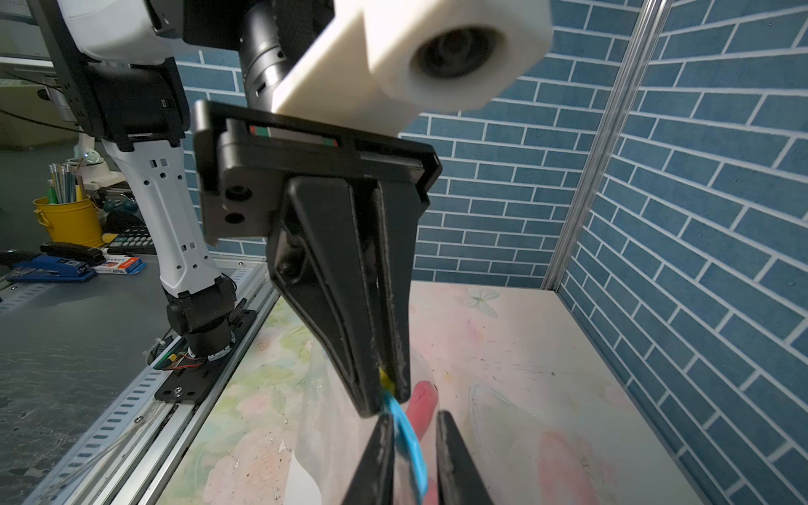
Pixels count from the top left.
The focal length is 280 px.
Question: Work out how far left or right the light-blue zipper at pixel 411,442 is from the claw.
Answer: 0.001 metres to the right.

